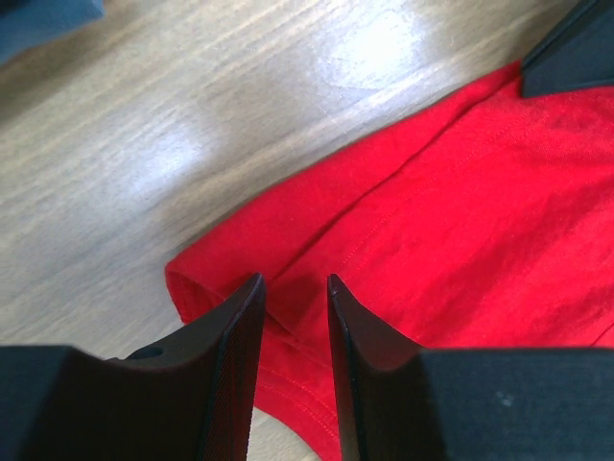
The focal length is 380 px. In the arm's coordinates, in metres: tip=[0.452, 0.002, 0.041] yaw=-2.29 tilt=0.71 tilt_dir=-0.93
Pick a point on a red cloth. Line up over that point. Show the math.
Red cloth: at (461, 220)
Going straight down, the gripper lands at: (290, 266)
Gap right in the image ≈ 0.082 m
Gap up in the image ≈ 0.017 m
Image right, in the arm's axes = (cos(yaw), sin(yaw)) = (cos(-2.29), sin(-2.29)) = (-0.659, -0.752)
Image up, in the arm's axes = (-sin(yaw), cos(yaw)) = (0.752, -0.659)
Move = gap right × image right + gap up × image up = 0.082 × (-0.659, -0.752) + 0.017 × (0.752, -0.659) = (-0.041, -0.073) m
Goal = tip + move = (0.452, 0.002) + (-0.041, -0.073) = (0.411, -0.071) m
Length of the move = √((-0.041)² + (-0.073)²) = 0.084 m
Lined up already (within 0.02 m)? 0.084 ≥ 0.02, so no
